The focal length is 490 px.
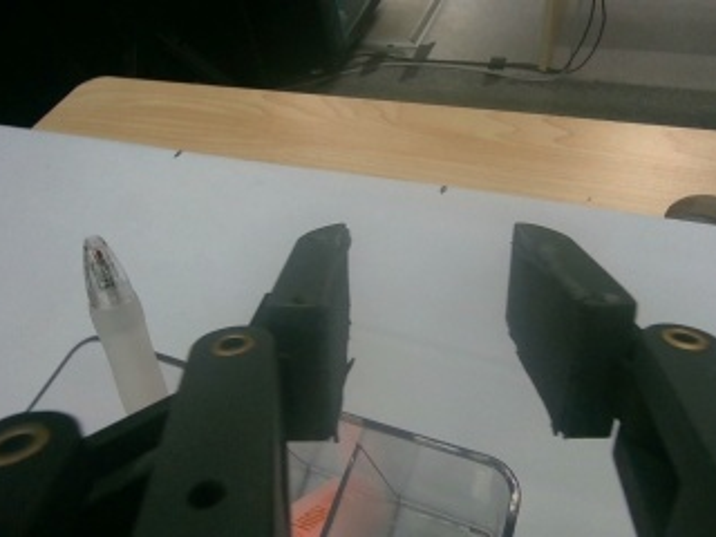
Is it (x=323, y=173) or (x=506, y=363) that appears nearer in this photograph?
(x=506, y=363)

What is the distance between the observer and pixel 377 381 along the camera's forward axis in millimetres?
229

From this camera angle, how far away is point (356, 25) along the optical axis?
159.3cm

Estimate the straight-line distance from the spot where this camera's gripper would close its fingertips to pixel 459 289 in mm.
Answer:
141

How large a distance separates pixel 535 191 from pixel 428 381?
0.152 metres

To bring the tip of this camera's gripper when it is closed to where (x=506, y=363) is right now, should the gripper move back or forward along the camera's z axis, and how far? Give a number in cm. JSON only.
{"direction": "forward", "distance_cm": 10.8}

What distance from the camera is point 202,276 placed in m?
0.291

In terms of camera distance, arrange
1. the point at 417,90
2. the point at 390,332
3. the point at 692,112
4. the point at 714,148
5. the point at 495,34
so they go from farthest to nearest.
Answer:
the point at 495,34 > the point at 417,90 > the point at 692,112 > the point at 714,148 > the point at 390,332

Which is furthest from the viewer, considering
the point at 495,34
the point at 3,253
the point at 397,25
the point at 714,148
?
the point at 397,25

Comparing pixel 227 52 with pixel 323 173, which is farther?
pixel 227 52

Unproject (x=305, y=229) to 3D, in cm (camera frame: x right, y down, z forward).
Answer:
(-3.1, -2.3, 29.5)

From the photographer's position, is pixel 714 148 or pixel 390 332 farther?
pixel 714 148

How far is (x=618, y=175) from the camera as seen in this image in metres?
0.295

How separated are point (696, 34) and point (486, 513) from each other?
1.742 m

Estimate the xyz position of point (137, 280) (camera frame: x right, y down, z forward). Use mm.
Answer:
(-130, 7, 299)

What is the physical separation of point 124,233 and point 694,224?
33.7 centimetres

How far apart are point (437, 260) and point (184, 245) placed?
157 mm

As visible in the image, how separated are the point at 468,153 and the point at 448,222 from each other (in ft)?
0.275

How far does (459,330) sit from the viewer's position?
0.235 metres

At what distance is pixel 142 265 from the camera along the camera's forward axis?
30.6cm

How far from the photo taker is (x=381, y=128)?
0.367 m

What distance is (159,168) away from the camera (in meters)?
0.358

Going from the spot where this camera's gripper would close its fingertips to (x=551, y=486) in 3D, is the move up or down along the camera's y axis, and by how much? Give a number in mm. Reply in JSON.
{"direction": "down", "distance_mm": 80}

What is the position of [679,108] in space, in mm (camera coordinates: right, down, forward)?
(857, -428, 1227)

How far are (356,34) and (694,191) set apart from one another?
1.546 meters

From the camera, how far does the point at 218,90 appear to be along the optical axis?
442mm

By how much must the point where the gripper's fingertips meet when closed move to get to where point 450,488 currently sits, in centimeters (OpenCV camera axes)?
(1.9, 8.0, 7.7)
